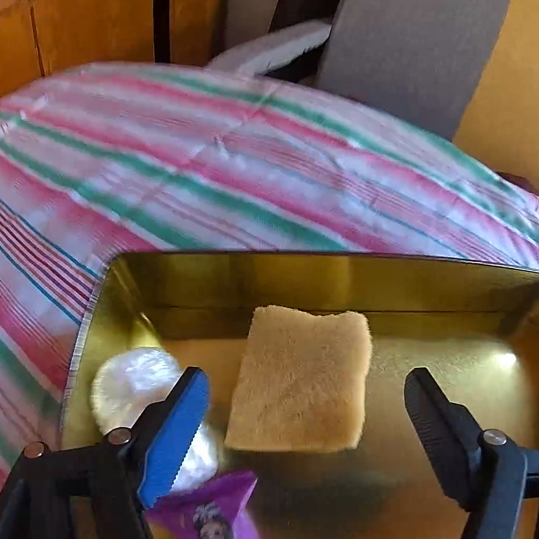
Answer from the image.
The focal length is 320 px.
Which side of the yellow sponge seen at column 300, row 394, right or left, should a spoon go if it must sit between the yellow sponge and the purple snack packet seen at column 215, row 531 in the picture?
left
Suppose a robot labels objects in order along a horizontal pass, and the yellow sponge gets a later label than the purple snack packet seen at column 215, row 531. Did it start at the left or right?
left
